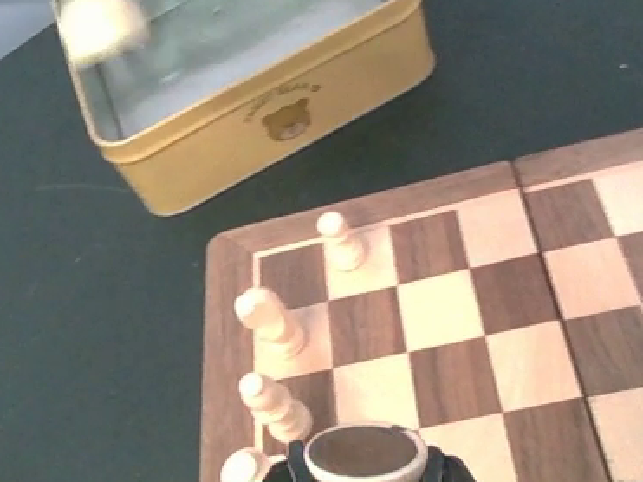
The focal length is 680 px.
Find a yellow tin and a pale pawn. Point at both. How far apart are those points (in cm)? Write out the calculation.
Yellow tin: pixel (279, 6), depth: about 45.3 cm
Pale pawn: pixel (266, 396), depth: about 22.4 cm
Gap in the image plane: about 21.5 cm
Depth gap = 45.3 - 22.4 = 22.9 cm
Total distance = sqrt(gap in the image plane^2 + depth gap^2) = sqrt(21.5^2 + 22.9^2) = 31.4 cm
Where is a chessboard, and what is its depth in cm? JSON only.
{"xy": [543, 314], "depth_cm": 25.2}
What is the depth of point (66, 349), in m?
0.338
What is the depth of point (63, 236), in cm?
38.6
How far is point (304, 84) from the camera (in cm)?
34.1
